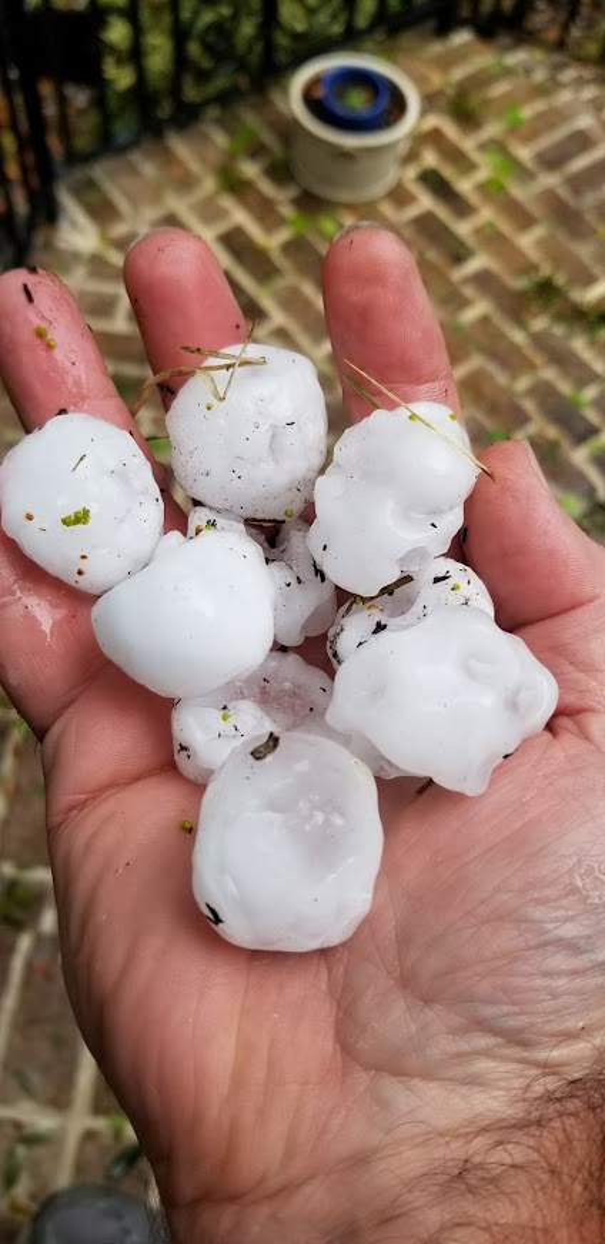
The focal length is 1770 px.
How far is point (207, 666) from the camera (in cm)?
27.1
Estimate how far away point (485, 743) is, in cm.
26.4
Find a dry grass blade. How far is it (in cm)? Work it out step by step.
Position in the image: (423, 421)
Opposite edges: (346, 361), (497, 481)
Apparent size = √((497 − 346)² + (481 − 361)²) = 193 px
True size ≈ 3.0 cm
Distance from the camera = focal length × true size / apparent size = 1770 × 3.0 / 193 = 27.5 cm
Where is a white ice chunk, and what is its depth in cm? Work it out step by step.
Position in the image: (444, 696)
Opposite edges: (333, 696), (555, 696)
Apparent size = 555 − 333 = 222 px
True size ≈ 3.3 cm
Distance from the camera = focal length × true size / apparent size = 1770 × 3.3 / 222 = 26.3 cm
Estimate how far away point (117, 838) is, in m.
0.27
